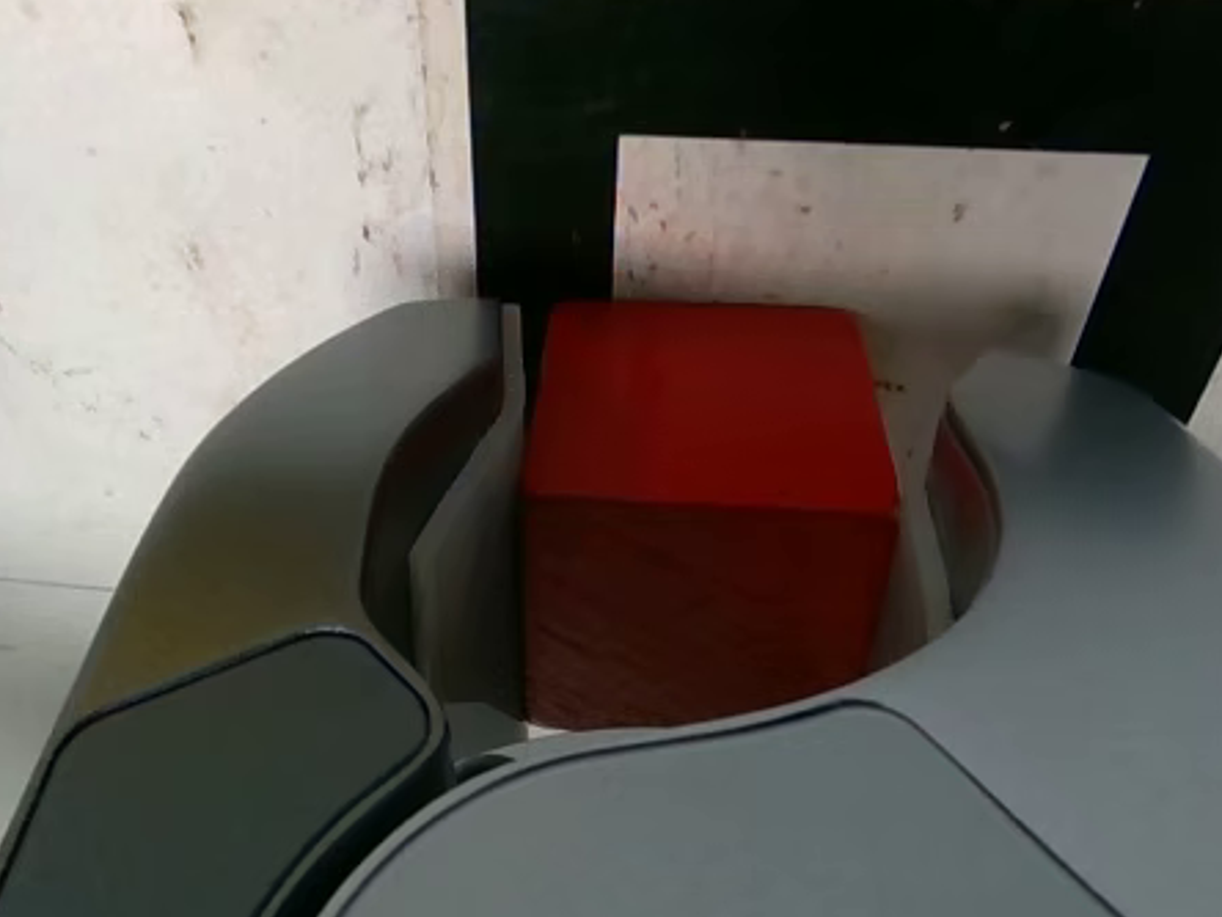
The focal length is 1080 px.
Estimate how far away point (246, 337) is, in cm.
15.8
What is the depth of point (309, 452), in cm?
9.5
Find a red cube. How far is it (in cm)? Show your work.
Location: (708, 475)
Endpoints: (524, 516), (895, 516)
Size in pixels = 895 − 524 = 371 px
Actual size ≈ 3.8 cm
Distance = focal length × actual size ÷ size in pixels = 1080 × 3.8 ÷ 371 = 11.1 cm
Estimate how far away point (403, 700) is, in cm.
7.1
